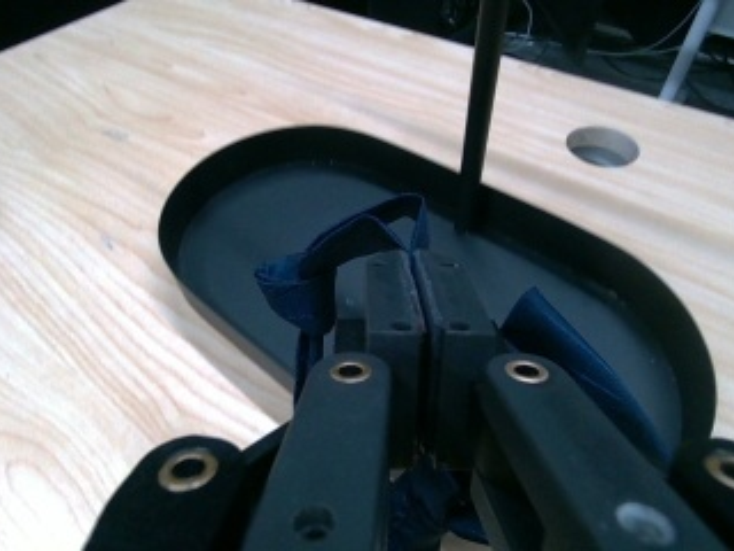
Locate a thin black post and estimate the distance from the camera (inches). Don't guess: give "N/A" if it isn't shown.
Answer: [480, 109], 9 inches
